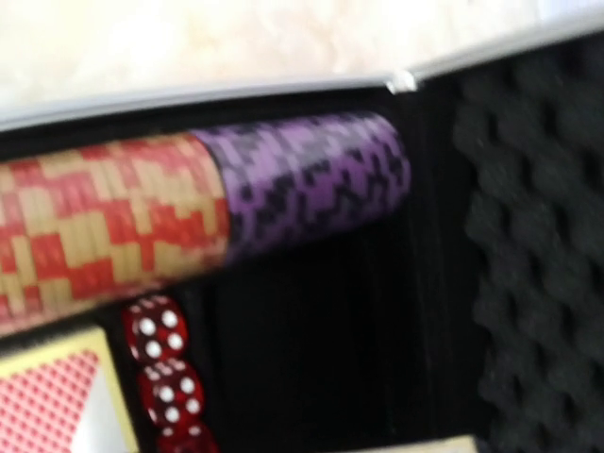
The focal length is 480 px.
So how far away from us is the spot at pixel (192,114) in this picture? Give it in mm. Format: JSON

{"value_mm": 127}

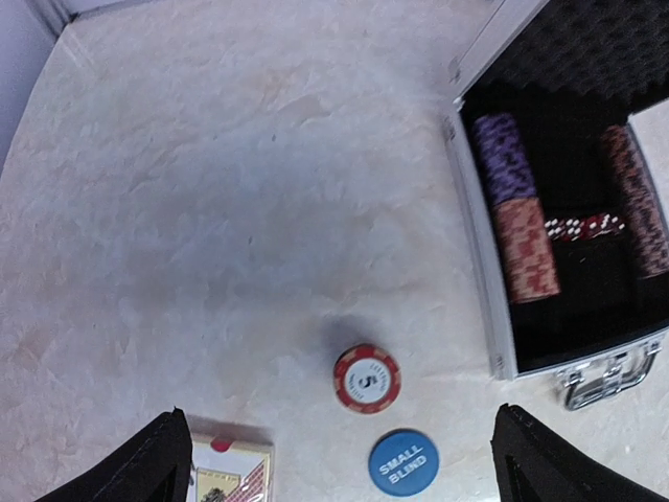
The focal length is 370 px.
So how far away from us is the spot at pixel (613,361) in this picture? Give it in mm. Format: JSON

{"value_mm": 222}

